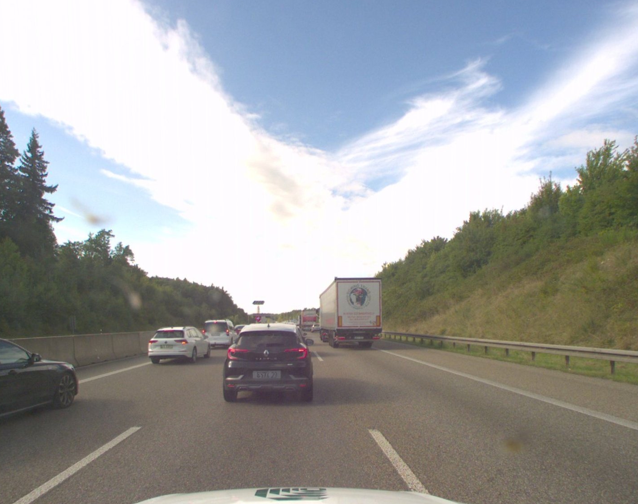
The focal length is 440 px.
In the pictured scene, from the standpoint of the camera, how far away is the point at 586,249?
110 ft

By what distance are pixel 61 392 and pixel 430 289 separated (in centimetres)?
4991

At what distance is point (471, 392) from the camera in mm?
9329

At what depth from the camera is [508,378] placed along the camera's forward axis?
1167 cm

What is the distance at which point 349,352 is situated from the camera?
74.0 ft

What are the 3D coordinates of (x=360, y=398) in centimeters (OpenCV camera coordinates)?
(82, 293, 858)

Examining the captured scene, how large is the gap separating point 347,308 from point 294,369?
53.3 feet

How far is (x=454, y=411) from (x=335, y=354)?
13.6 meters

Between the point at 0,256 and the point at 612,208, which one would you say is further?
the point at 0,256

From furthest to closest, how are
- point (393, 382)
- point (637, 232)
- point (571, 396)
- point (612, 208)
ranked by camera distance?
point (612, 208), point (637, 232), point (393, 382), point (571, 396)

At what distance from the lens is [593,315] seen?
756 inches

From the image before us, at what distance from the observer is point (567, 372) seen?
12.9m

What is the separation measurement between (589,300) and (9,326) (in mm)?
50651

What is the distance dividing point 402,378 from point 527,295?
22.0m

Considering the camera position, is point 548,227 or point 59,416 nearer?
point 59,416

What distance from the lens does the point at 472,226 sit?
192 ft

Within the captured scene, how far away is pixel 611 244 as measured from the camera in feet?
102

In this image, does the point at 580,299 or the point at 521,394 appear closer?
the point at 521,394

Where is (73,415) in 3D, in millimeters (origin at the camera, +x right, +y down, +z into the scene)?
(-4275, 2771, 6945)

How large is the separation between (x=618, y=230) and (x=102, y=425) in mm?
36168

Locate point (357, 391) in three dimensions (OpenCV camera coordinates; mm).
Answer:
(852, 3124, 9639)

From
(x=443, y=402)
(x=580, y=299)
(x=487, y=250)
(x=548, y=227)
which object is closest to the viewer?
(x=443, y=402)

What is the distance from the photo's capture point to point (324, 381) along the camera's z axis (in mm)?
11201
